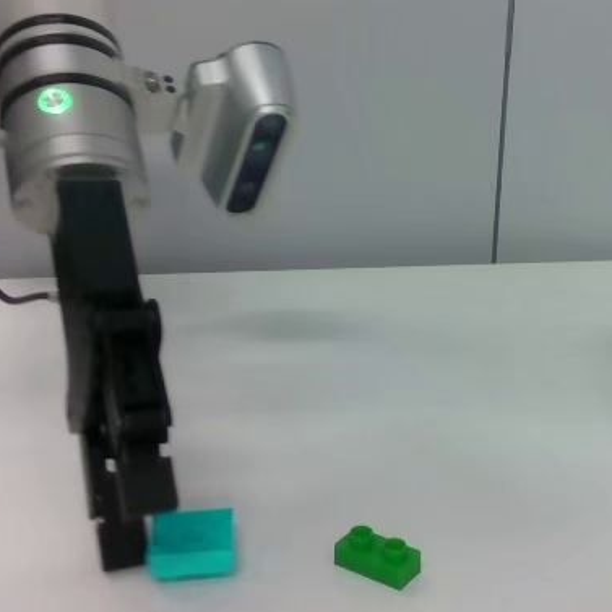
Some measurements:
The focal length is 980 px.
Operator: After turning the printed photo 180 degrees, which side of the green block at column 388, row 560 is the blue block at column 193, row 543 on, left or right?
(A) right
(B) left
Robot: (A)
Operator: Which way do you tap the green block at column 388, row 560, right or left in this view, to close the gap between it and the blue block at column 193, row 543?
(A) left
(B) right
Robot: (A)
